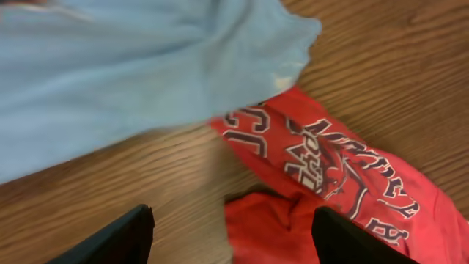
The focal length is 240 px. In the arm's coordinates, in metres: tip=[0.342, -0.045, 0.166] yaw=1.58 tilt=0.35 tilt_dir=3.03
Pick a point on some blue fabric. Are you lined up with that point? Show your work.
Blue fabric: at (170, 61)
Spot straight below the gripper: (226, 149)
Gap right in the picture ≈ -0.063 m
Gap up in the picture ≈ 0.098 m
Picture right, in the arm's axes = (cos(yaw), sin(yaw)) = (cos(1.58), sin(1.58)) = (-0.009, 1.000)
Picture up, in the arm's axes = (-sin(yaw), cos(yaw)) = (-1.000, -0.009)
Move = gap right × picture right + gap up × picture up = -0.063 × (-0.009, 1.000) + 0.098 × (-1.000, -0.009) = (-0.097, -0.064) m
New position = tip + move = (0.342, -0.045) + (-0.097, -0.064) = (0.245, -0.109) m
Length of the move = √((-0.097)² + (-0.064)²) = 0.116 m
Lined up (within 0.02 m)? 0.116 ≥ 0.02, so no
